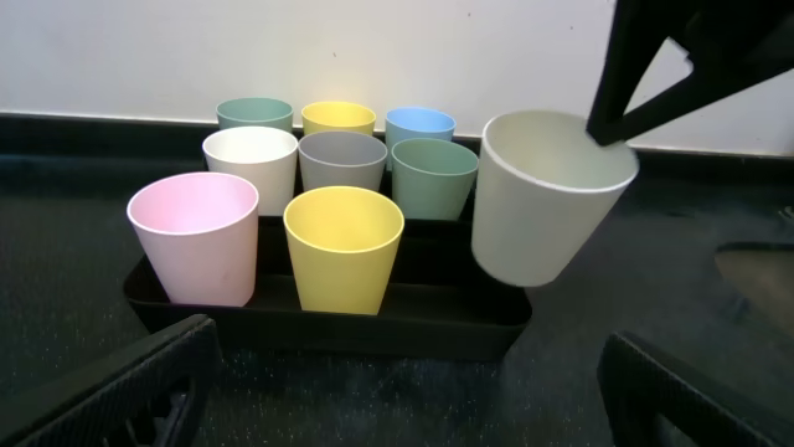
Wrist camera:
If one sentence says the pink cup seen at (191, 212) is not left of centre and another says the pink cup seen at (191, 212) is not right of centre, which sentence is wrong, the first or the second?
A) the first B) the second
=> A) the first
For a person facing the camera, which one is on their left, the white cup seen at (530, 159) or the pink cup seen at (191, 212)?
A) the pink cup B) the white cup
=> B) the white cup
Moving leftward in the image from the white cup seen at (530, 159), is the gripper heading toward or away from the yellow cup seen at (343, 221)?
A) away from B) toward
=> B) toward
